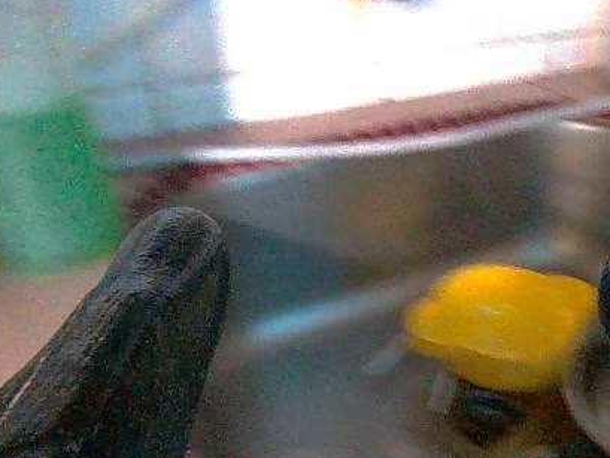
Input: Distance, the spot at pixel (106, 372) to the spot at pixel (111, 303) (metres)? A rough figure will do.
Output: about 0.01 meters
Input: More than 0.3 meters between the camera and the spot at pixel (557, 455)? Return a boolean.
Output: true
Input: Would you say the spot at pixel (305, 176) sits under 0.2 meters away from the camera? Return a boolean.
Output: false
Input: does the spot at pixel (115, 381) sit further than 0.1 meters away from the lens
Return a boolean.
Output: false
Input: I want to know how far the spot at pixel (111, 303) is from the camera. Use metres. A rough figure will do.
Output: about 0.07 meters
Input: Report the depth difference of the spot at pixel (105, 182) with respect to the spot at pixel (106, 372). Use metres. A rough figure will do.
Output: about 0.25 meters
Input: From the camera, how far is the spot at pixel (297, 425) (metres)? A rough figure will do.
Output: about 0.41 meters
